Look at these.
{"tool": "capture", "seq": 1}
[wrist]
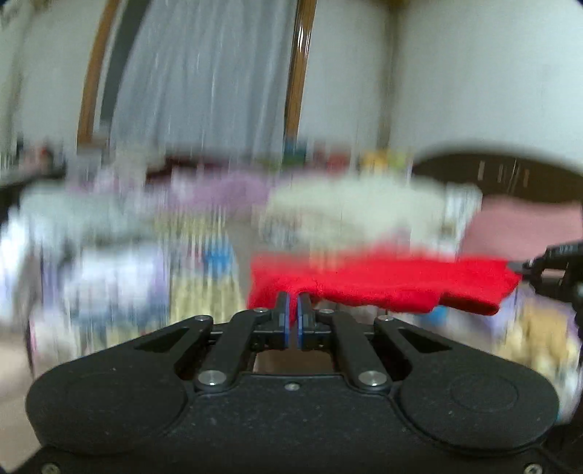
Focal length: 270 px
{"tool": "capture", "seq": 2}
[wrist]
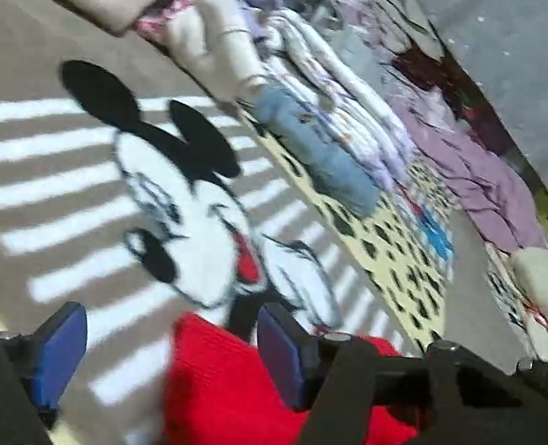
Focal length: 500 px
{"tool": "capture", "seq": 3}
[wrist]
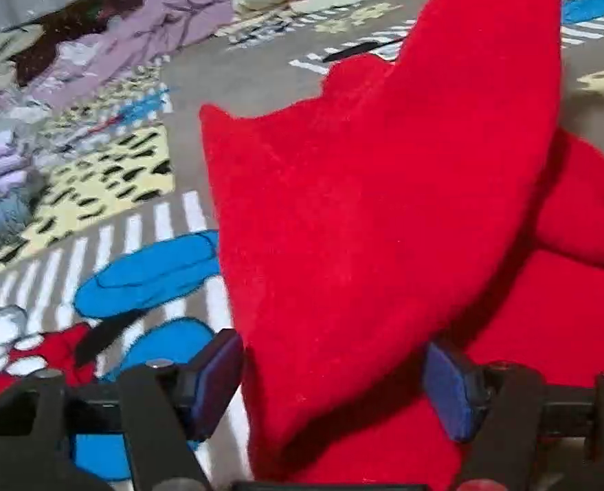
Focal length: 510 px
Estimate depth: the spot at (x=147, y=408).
approx. 3.4 in
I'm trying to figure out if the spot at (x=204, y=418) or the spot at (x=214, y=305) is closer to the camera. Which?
the spot at (x=204, y=418)
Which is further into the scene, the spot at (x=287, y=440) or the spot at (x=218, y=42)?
the spot at (x=218, y=42)
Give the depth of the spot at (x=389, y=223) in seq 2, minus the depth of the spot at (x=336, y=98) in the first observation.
-46.9 in
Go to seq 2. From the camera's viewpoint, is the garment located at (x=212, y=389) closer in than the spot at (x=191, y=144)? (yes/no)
yes
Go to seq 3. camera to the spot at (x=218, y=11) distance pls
approx. 48.9 in
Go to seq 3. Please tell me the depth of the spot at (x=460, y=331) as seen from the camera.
approx. 6.7 in
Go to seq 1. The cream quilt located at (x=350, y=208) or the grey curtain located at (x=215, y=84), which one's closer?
the cream quilt
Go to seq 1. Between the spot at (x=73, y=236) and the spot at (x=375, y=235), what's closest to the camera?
the spot at (x=73, y=236)
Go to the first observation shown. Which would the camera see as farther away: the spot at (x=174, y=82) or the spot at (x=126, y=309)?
the spot at (x=174, y=82)
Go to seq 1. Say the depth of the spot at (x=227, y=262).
approx. 30.8 in
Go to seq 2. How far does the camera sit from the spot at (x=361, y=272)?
approx. 16.9 in
